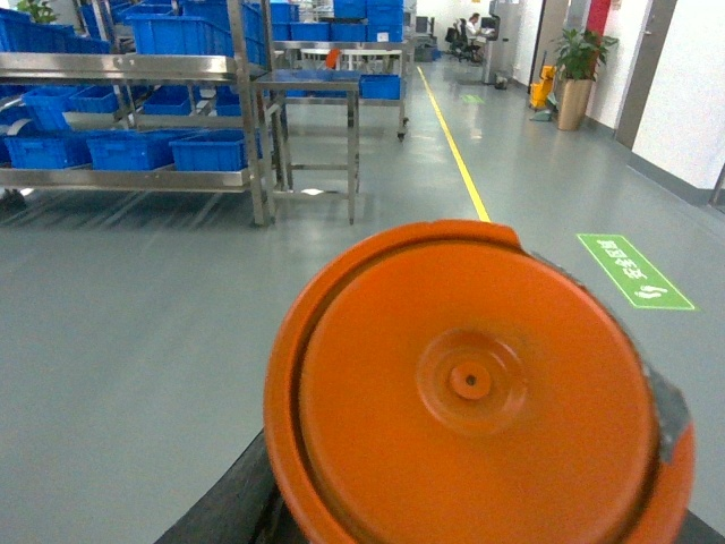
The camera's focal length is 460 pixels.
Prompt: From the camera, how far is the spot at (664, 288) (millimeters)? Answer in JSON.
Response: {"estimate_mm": 2069}

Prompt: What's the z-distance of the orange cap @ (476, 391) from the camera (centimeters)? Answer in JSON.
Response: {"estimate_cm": 7.3}

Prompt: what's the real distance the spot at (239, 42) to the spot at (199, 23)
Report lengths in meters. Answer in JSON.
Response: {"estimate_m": 0.185}

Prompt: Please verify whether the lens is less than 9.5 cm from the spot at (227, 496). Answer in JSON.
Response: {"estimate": true}

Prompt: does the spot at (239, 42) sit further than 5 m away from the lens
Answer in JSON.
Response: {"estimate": false}

